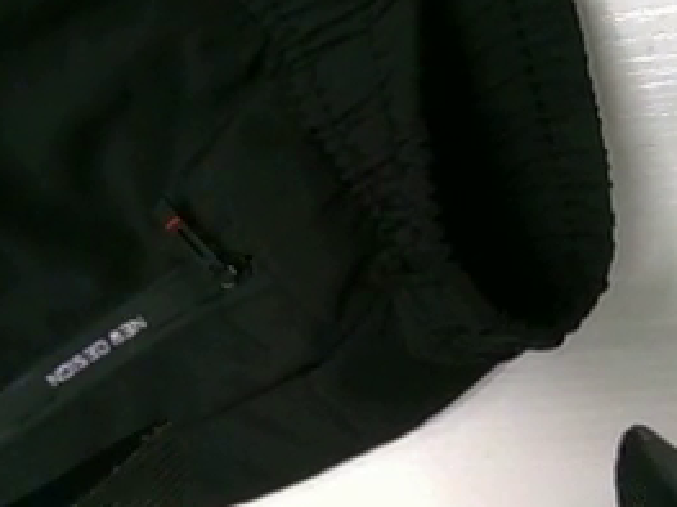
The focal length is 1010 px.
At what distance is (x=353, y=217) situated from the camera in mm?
210

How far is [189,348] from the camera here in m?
0.25

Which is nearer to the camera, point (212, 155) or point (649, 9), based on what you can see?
point (649, 9)

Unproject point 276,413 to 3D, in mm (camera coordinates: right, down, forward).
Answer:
(-15, 39, 248)

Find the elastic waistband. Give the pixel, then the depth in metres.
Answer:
(364, 6), 0.186 metres

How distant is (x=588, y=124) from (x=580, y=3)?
0.072 ft

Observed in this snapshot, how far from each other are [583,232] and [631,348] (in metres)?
0.03

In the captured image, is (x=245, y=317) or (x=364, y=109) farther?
(x=245, y=317)

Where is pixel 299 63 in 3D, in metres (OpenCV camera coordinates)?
(-0.007, -0.036, 0.197)

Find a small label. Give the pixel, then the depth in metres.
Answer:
[93,359], 0.259 metres

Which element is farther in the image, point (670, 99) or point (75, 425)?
point (75, 425)

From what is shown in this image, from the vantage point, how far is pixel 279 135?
0.683 feet

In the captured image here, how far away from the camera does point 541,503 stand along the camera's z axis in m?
0.24

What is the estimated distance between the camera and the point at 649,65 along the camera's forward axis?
0.18 metres

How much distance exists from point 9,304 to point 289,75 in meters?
0.10

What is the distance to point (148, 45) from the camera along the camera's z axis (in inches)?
8.30

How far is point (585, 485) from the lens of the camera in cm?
22.9

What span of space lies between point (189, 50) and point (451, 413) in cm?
10.1

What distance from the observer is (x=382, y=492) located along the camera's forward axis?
25.9 cm
